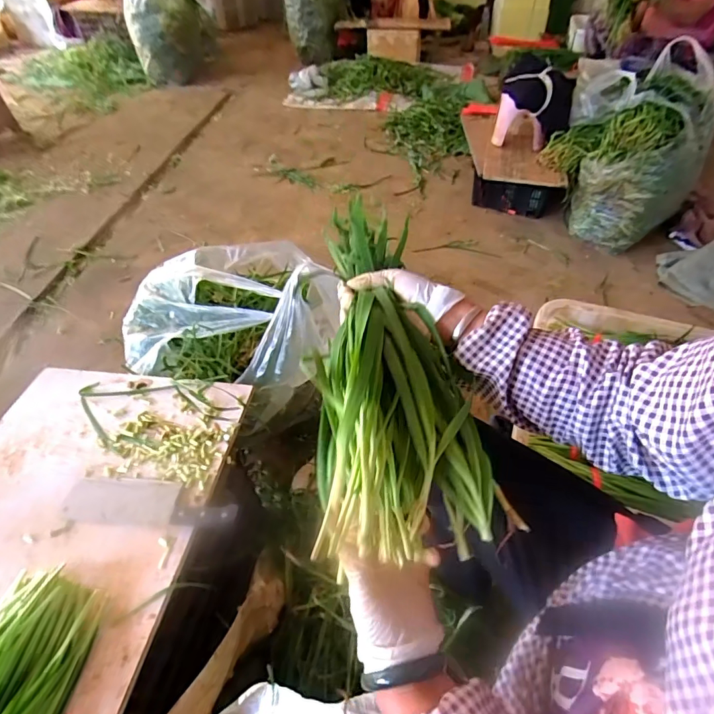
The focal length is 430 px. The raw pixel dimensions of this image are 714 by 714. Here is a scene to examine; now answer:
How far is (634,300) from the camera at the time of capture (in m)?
1.60

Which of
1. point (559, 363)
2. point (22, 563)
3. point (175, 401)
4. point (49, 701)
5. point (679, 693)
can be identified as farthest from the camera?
point (175, 401)

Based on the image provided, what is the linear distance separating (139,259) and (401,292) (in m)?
1.59

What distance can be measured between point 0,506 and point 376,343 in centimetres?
63.3

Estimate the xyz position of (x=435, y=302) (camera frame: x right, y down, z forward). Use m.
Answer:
(0.089, -0.058, 0.468)

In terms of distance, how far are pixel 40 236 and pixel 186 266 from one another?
1.33 m

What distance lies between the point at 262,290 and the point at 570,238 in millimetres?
1551

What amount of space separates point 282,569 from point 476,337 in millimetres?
568

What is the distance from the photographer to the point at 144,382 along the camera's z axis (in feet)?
2.75

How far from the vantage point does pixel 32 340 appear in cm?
146.2

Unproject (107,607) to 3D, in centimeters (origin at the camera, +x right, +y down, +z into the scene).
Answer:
(-31.4, 32.1, 55.4)

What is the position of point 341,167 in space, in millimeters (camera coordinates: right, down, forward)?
(-69, -1034, 2478)

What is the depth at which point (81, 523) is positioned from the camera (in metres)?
0.65

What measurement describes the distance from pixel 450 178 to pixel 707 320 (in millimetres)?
1474

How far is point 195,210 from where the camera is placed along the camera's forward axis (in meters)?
2.10

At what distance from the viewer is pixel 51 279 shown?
5.634 ft

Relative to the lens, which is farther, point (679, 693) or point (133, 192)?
point (133, 192)

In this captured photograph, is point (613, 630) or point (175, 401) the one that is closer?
point (613, 630)

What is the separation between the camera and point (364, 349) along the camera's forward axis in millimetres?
405

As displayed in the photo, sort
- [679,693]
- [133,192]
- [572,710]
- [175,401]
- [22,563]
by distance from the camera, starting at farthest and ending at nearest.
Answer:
[133,192] > [175,401] > [22,563] > [572,710] > [679,693]

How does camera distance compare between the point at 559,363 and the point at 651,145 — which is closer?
the point at 559,363

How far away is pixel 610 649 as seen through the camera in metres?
0.31

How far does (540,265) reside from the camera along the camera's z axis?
5.682ft
